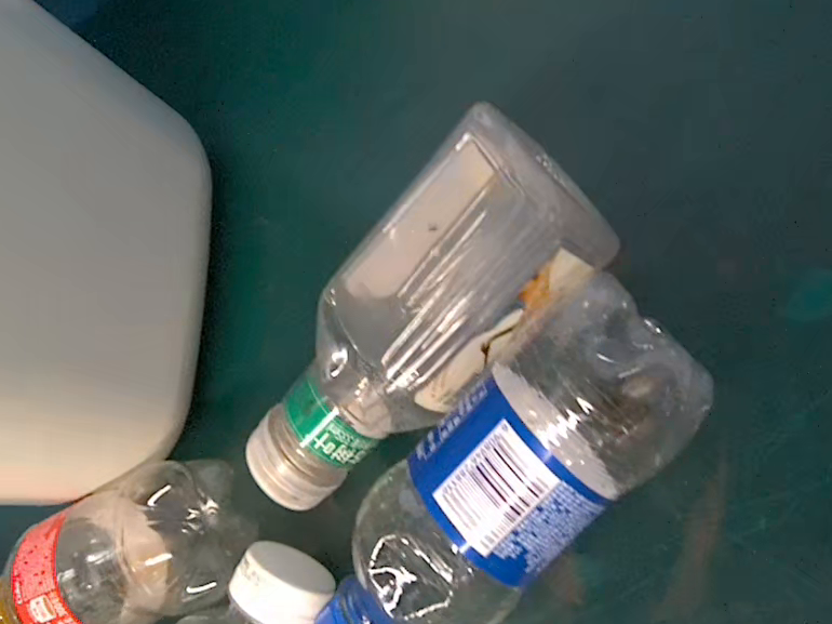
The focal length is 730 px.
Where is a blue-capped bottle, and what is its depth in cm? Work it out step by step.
Position in the image: (590, 409)
Edge pixels: (431, 432), (555, 557)
Span in pixels = sqrt((555 - 431)^2 + (557 - 432)^2) = 176 px
True span: about 5.3 cm
Distance from the camera = focal length * true span / span in pixels = 730 * 5.3 / 176 = 22.0 cm
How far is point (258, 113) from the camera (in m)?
0.386
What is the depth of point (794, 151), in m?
0.246
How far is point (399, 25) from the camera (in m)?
0.348
